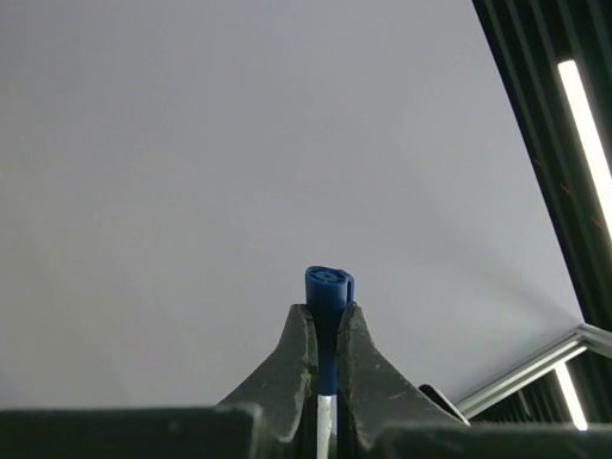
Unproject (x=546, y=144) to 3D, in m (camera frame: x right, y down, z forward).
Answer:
(1.331, -0.467, 2.795)

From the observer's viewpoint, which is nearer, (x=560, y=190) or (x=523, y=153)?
(x=523, y=153)

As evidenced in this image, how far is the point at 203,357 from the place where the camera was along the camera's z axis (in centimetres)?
80.2

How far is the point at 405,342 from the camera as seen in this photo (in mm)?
872

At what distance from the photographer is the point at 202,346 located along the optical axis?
800 millimetres

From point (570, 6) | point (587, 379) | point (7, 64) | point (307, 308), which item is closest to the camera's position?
point (307, 308)

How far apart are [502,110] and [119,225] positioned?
648 mm

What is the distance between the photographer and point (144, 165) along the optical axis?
76.1cm

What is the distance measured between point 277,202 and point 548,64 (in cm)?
229.4

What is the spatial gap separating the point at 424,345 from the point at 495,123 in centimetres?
40.0

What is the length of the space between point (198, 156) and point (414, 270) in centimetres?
39.5

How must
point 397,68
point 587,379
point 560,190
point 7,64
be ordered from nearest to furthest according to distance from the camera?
point 7,64, point 397,68, point 560,190, point 587,379

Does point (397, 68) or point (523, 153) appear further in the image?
point (523, 153)

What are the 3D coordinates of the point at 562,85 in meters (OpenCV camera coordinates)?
(1.261, -0.709, 2.489)

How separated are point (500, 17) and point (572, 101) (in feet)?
2.167

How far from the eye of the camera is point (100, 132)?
0.746m

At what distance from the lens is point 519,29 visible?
101.53 inches

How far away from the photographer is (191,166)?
775 millimetres

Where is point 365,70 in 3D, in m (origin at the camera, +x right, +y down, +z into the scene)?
(0.095, -0.249, 0.817)

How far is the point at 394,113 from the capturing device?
0.833 meters

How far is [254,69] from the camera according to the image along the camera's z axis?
782 mm

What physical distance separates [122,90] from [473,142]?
0.558 m

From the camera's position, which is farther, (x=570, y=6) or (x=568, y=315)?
(x=570, y=6)
